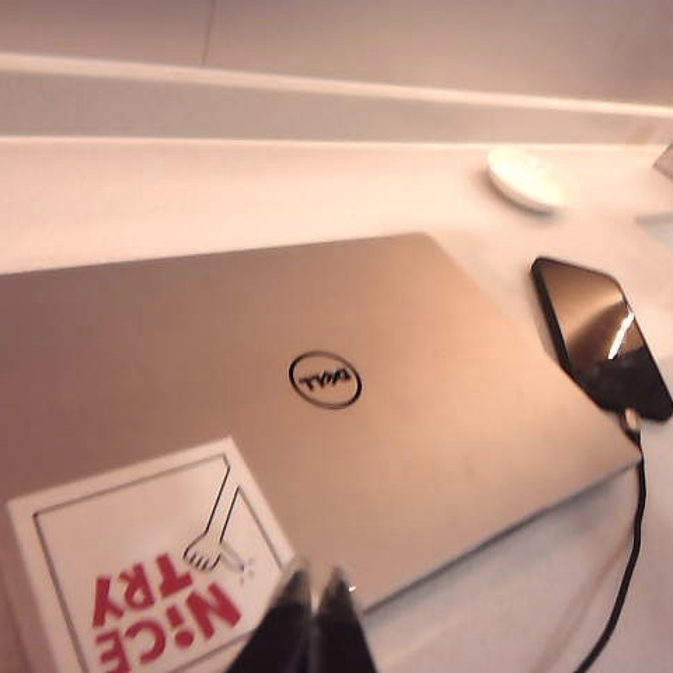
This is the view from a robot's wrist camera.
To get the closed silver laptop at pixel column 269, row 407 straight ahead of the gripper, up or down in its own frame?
down

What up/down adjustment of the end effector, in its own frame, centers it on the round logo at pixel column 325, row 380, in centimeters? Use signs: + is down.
10.6

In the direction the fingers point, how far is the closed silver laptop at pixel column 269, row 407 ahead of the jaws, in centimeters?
19.3

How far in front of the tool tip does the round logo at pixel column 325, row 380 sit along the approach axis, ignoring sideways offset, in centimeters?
22.2

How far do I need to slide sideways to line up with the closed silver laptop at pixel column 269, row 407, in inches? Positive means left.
1.8

